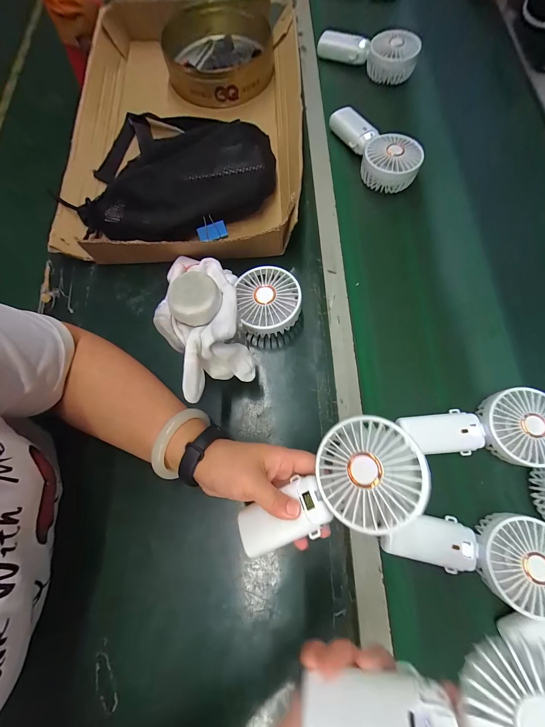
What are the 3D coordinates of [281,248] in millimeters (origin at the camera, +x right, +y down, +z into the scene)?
(13, -162, 389)

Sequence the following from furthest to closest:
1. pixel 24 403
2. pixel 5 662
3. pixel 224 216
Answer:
pixel 224 216
pixel 24 403
pixel 5 662

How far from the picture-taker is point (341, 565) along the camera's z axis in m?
0.30

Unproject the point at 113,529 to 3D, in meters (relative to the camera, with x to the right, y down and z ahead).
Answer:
(-0.175, 0.183, 0.305)

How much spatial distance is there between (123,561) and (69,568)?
0.05 m

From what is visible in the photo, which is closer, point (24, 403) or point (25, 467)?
point (25, 467)

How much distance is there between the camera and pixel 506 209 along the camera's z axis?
0.44m

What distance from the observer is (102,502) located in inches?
12.12

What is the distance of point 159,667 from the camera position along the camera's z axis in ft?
0.92

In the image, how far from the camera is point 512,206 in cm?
44.1

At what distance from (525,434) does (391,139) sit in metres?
0.47

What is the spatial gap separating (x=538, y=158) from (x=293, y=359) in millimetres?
540

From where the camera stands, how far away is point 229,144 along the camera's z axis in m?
0.38

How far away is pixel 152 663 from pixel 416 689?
0.855ft

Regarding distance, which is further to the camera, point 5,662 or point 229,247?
point 229,247

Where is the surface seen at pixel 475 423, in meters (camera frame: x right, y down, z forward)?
(0.241, 0.071, 0.326)

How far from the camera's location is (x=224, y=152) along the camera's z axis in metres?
0.38

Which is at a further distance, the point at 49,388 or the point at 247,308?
the point at 247,308

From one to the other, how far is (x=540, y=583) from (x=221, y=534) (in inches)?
12.61

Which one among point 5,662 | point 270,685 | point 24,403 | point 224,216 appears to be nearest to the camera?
point 5,662

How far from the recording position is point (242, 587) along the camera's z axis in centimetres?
29.6

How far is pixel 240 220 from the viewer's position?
40.9 centimetres

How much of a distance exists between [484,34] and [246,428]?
95.8 cm
